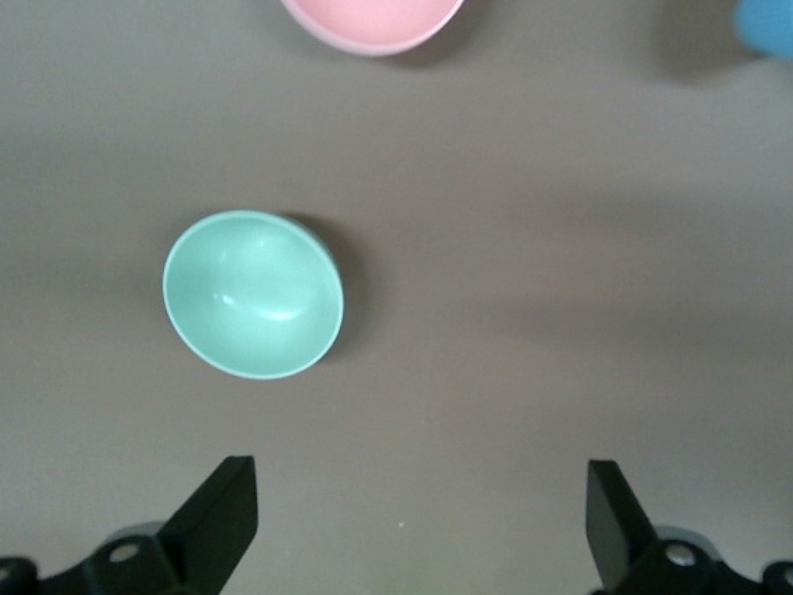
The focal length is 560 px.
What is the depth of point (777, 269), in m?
0.467
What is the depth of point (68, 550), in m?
0.566
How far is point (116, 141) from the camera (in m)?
0.432
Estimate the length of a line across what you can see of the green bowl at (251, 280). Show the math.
Actual size ≈ 13.3 cm
Edge pixels: (164, 295), (342, 295)
Size in pixels = 342 − 164 = 178 px
